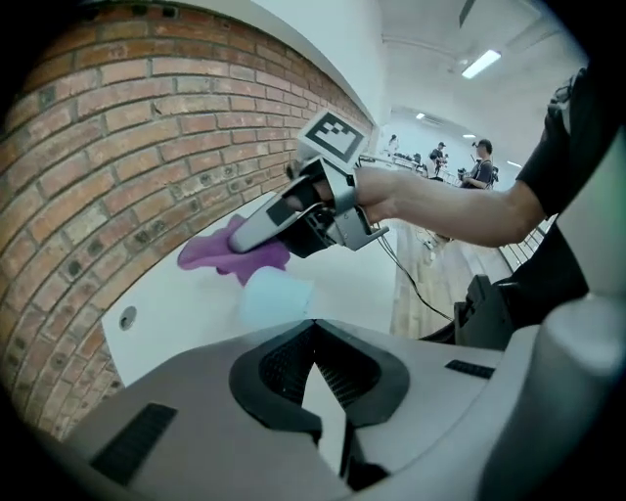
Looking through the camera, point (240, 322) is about 25.7 cm away.
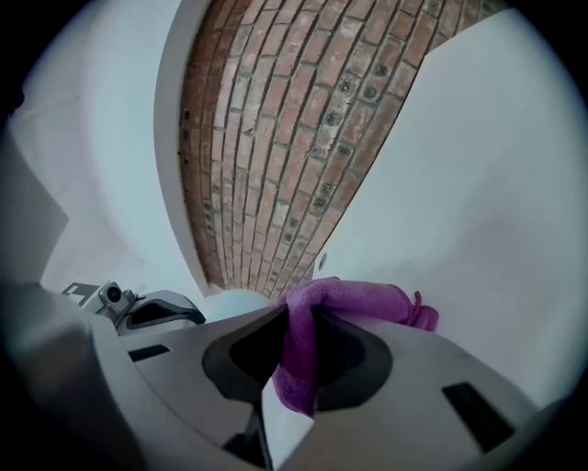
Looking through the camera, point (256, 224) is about 57.6 cm away.
